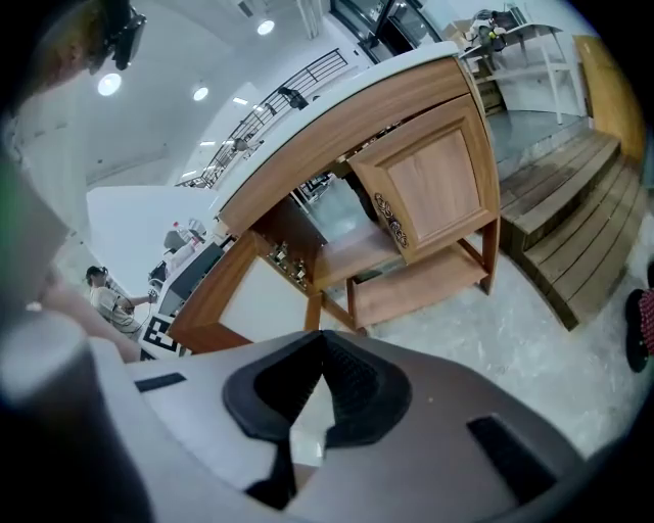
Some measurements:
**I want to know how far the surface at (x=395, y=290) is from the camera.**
61.0 centimeters, roughly.

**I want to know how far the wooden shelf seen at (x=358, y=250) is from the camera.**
46.7 centimeters, roughly.

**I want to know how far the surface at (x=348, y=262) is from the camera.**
46.1 centimeters, roughly.

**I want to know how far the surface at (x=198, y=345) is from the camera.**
15.4 centimeters, roughly.

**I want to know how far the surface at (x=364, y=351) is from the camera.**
7.5 centimeters, roughly.

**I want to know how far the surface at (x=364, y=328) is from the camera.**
67.5 centimeters, roughly.

